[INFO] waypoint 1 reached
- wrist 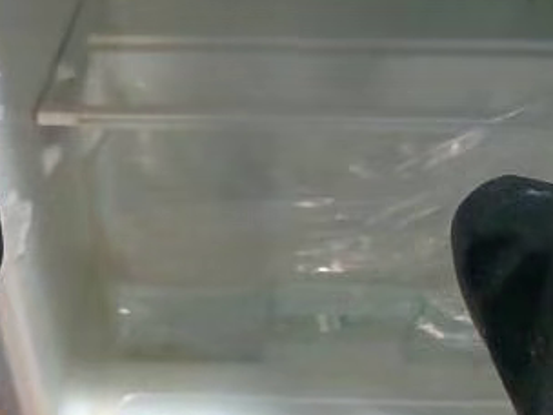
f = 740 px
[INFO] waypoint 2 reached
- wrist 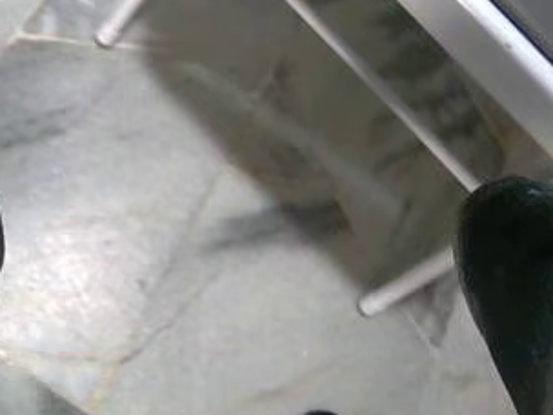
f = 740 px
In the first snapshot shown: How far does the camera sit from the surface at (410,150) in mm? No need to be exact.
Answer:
445
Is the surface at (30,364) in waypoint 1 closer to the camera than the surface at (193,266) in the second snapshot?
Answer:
Yes.
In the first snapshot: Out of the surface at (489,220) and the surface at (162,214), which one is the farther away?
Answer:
surface at (162,214)
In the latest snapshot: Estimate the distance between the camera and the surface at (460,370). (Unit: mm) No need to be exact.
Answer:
830
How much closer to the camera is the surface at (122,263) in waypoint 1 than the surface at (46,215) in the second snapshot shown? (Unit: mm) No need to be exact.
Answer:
203
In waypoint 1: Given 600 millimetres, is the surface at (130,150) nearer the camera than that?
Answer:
Yes.
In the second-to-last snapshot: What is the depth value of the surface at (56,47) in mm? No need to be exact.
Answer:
443
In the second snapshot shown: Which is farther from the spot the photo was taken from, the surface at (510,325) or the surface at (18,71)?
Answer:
surface at (18,71)
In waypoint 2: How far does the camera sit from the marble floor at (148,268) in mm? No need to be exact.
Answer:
734
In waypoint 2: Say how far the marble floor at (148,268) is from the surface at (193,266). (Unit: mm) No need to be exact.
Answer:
46
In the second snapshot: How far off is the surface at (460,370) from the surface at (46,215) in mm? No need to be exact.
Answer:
465
